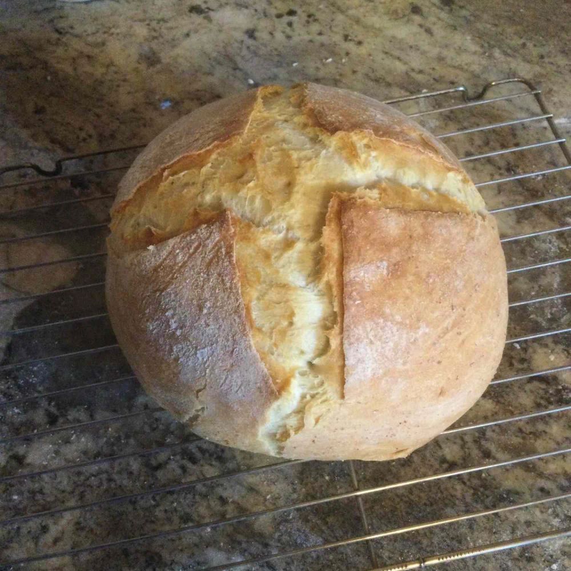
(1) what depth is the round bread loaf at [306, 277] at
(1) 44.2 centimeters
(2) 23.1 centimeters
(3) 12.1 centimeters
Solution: (1)
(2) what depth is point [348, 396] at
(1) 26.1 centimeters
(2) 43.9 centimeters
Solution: (2)
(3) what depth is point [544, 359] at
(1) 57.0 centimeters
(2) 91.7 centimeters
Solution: (1)
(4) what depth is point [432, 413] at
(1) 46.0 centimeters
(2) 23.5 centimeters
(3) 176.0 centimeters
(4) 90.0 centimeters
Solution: (1)
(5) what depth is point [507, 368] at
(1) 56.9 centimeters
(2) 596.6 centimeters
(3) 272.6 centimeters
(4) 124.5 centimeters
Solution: (1)
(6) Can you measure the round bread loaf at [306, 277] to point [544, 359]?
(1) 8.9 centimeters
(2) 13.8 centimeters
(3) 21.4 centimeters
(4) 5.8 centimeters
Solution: (3)
